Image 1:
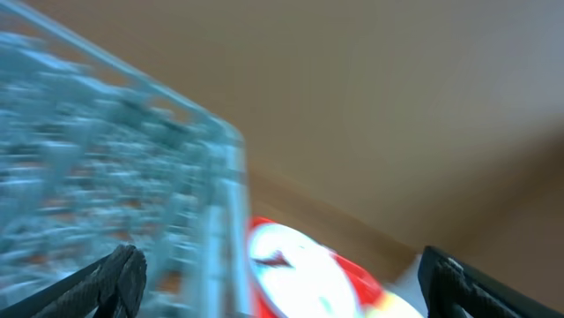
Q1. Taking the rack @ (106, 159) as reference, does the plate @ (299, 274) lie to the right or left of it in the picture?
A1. right

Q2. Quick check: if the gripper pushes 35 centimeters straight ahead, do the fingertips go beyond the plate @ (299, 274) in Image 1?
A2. yes

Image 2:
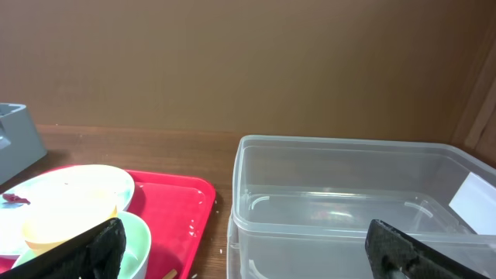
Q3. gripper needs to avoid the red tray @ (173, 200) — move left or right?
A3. right

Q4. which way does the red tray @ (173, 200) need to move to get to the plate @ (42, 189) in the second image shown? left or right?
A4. left

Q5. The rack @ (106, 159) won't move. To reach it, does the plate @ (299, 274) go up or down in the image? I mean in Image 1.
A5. up

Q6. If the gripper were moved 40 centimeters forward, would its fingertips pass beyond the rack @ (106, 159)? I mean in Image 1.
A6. yes

